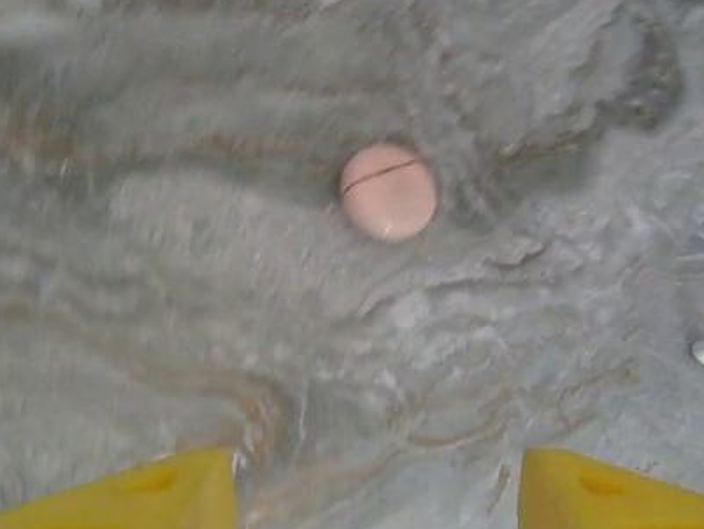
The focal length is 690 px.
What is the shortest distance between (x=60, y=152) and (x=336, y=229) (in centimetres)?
13.2

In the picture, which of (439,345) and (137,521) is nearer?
(137,521)

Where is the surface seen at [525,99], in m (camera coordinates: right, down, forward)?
(0.107, -0.102, 0.418)

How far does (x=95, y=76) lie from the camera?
32.5 centimetres

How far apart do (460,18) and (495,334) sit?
0.663 feet

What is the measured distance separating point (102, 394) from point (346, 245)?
131 millimetres

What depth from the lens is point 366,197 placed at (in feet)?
1.089

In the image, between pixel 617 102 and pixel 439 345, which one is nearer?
pixel 439 345

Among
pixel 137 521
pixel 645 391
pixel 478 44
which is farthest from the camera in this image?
pixel 478 44

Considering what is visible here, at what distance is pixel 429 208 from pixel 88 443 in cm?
18.6

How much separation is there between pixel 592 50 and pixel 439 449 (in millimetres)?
293

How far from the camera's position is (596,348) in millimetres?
372

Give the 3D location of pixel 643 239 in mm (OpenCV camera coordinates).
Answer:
(175, -15, 412)

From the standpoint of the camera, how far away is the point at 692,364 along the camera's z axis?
39.2 cm

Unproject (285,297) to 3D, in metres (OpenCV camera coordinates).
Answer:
(-0.031, 0.015, 0.320)

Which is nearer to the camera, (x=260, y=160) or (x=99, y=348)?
(x=99, y=348)

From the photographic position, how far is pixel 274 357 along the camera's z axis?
30.9 centimetres

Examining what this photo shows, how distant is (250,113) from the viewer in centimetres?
34.8

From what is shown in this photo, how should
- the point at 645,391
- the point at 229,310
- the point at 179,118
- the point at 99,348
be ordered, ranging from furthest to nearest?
the point at 645,391 → the point at 179,118 → the point at 229,310 → the point at 99,348

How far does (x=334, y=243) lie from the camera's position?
0.339 metres

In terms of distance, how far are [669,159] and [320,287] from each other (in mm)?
265

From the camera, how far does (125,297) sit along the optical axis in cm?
29.5

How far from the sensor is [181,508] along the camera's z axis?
0.074 metres
